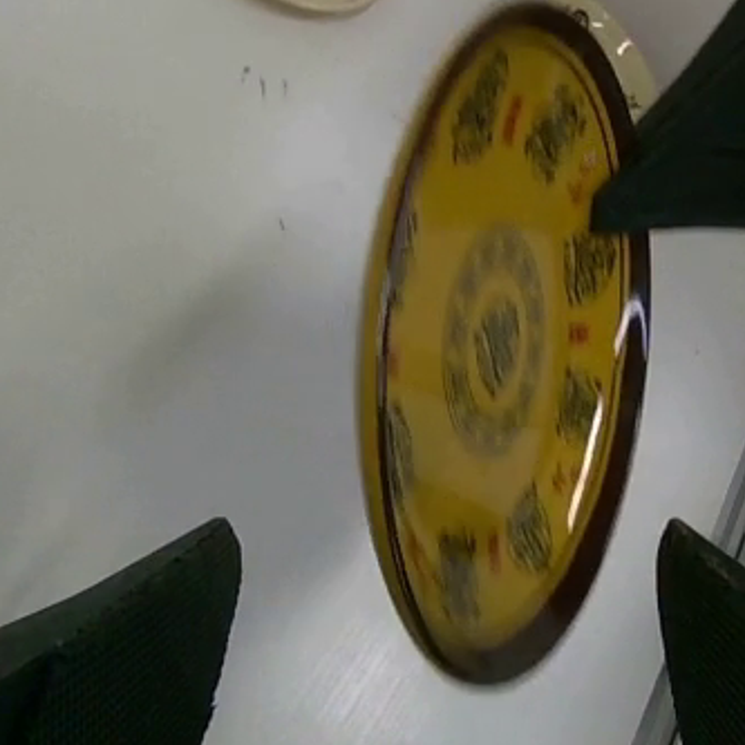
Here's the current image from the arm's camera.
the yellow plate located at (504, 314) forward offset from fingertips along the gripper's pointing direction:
9 centimetres
